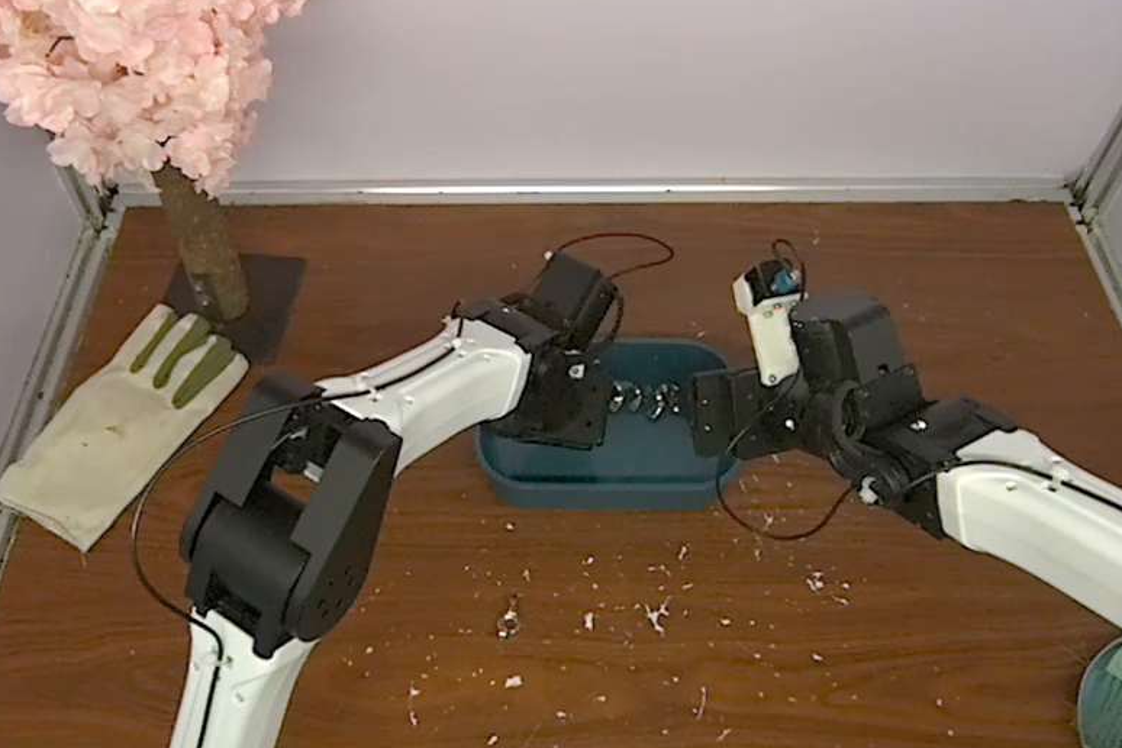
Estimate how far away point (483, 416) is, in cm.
72.1
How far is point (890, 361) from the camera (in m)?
0.678
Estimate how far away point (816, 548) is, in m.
0.952
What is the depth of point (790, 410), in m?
0.762
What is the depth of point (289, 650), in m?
0.596
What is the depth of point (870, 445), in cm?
65.9
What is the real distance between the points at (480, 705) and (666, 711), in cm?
15.2
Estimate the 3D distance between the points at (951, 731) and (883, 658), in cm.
7.3
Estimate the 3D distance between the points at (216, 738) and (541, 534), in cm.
40.7
